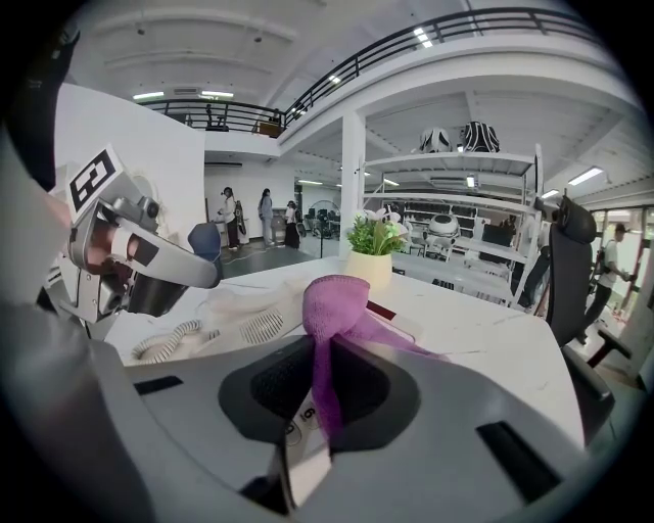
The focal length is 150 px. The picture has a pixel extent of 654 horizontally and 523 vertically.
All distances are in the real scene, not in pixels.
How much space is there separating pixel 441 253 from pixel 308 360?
5.30 m

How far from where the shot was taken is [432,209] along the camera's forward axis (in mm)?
4927

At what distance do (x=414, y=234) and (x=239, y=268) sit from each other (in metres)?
2.75

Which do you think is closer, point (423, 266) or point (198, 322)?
point (198, 322)

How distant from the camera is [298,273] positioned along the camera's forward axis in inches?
17.69

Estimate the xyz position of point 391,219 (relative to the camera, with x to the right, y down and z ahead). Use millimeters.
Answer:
(147, -87, 318)

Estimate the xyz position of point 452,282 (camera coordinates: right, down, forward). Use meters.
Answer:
(1.283, 0.241, 1.292)

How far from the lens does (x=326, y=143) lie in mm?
3100

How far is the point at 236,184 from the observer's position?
12.704 feet

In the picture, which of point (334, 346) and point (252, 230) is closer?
point (334, 346)

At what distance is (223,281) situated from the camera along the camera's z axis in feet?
1.24

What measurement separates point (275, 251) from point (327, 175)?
3.35 metres

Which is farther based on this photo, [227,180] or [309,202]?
[309,202]

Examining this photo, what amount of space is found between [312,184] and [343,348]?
5.74 metres

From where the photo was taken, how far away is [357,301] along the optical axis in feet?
0.39

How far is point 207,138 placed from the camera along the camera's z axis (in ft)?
7.64

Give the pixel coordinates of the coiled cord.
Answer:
(169, 348)

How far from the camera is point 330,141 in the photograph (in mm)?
2970
